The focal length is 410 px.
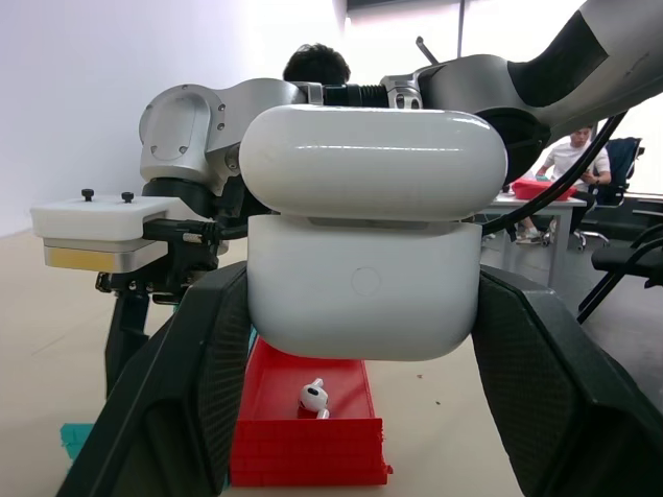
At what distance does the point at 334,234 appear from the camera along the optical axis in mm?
85

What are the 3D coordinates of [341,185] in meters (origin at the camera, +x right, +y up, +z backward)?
(0.002, 0.012, -0.077)

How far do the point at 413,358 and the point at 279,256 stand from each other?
3.7 cm

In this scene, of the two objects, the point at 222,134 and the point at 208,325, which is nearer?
the point at 208,325

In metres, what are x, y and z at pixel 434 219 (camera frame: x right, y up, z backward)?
(0.021, 0.006, -0.082)

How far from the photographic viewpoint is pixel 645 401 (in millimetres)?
57

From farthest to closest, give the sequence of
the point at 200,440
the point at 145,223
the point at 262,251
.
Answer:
1. the point at 145,223
2. the point at 262,251
3. the point at 200,440

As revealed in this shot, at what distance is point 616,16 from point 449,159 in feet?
0.752

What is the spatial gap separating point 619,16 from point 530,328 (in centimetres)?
24.4

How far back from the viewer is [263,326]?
88 mm

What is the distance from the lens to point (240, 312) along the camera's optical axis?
0.276ft

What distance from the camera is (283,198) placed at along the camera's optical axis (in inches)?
3.16

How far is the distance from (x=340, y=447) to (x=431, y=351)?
0.169 meters

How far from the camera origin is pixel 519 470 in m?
0.071

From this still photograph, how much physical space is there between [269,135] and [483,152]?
4.1 centimetres

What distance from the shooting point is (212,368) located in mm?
66

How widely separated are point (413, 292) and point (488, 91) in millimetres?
227

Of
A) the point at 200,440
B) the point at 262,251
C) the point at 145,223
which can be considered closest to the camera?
the point at 200,440

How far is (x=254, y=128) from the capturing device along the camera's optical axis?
0.082 m

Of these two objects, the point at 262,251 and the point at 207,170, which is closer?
the point at 262,251

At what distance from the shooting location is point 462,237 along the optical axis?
3.34 inches

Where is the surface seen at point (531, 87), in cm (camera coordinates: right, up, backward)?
(13.0, 10.5, -26.3)

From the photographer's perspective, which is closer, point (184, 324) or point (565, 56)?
point (184, 324)
